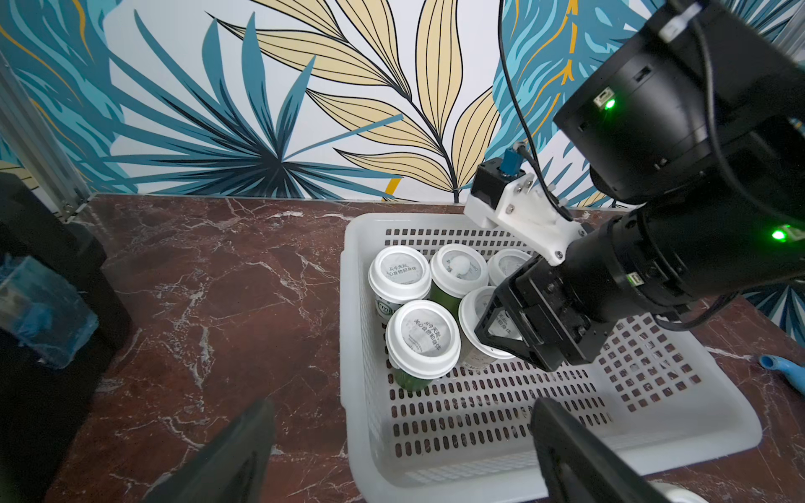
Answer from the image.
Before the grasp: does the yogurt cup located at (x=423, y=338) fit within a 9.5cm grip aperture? yes
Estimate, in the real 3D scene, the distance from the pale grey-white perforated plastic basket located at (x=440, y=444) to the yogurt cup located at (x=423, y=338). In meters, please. Close to 0.101m.
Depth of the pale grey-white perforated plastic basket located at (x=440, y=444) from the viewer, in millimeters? Approximately 276mm.
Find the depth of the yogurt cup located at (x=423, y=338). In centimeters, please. 27.0cm.
